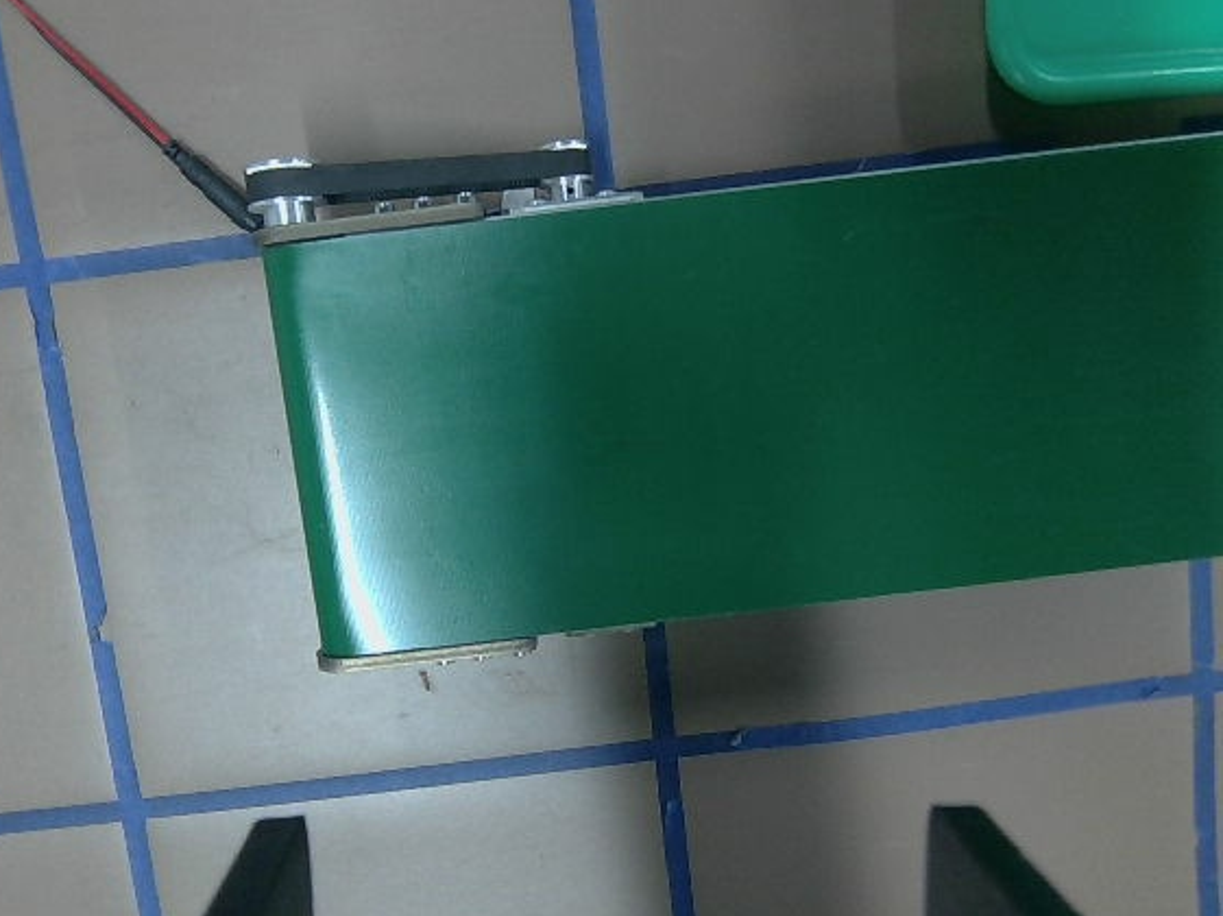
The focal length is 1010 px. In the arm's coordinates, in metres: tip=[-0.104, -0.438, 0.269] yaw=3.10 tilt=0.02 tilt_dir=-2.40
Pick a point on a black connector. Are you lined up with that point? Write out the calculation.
Black connector: at (199, 171)
Spot straight below the gripper: (564, 573)
Error right in the picture ≈ -0.144 m
Error up in the picture ≈ 0.155 m
Picture right, in the arm's axes = (cos(yaw), sin(yaw)) = (cos(3.10), sin(3.10)) = (-0.999, 0.042)
Picture up, in the arm's axes = (-sin(yaw), cos(yaw)) = (-0.042, -0.999)
Move = error right · picture right + error up · picture up = -0.144 · (-0.999, 0.042) + 0.155 · (-0.042, -0.999) = (0.137, -0.161) m
Goal = tip + move = (-0.104, -0.438) + (0.137, -0.161) = (0.033, -0.599) m
Length of the move = √(0.137² + (-0.161)²) = 0.211 m
Lined up (within 0.02 m)? 0.211 ≥ 0.02, so no
